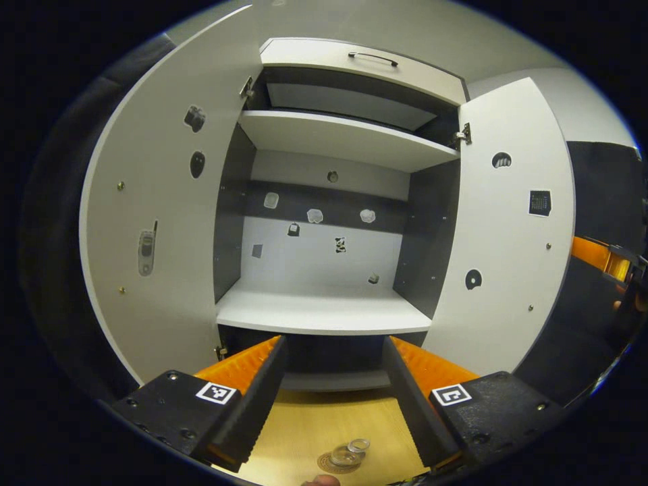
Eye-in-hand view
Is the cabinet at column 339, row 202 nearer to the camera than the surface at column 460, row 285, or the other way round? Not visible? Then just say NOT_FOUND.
Depth-wise, of the surface at column 460, row 285 and the cabinet at column 339, row 202, the nearer is the surface at column 460, row 285.
